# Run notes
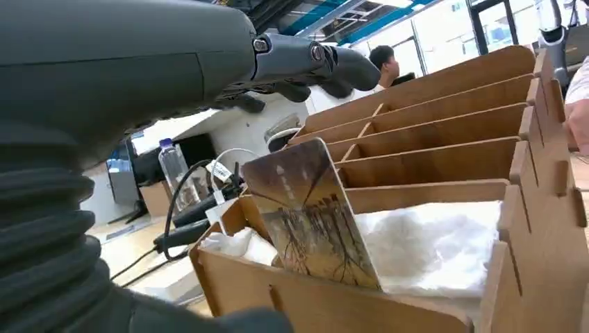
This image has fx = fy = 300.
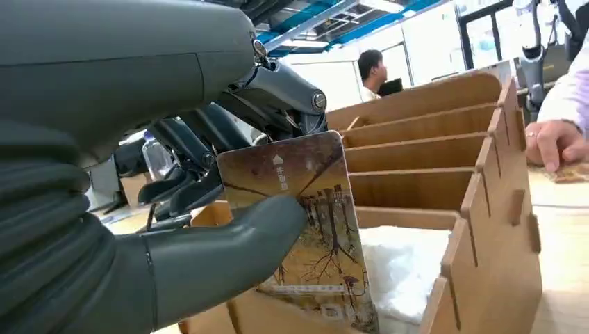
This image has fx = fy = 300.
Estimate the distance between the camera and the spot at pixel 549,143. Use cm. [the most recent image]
Close to 40.7 cm.
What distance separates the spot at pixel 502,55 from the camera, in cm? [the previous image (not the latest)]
The camera is 17.6 cm from the spot at pixel 502,55.
